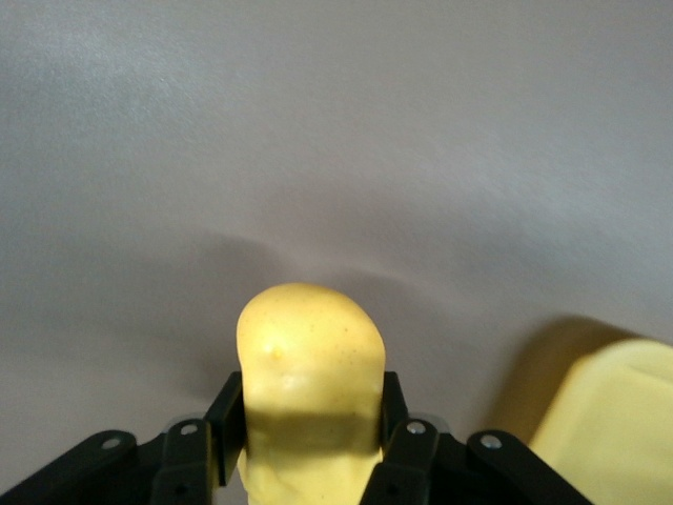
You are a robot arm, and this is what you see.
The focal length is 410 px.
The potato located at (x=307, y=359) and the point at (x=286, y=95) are 12.4 cm apart.
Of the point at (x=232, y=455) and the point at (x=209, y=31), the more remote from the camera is the point at (x=209, y=31).
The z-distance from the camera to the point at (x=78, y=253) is 20.4 cm.
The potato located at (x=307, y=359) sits 13.7 cm from the camera.
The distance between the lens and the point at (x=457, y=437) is 24.2 cm.
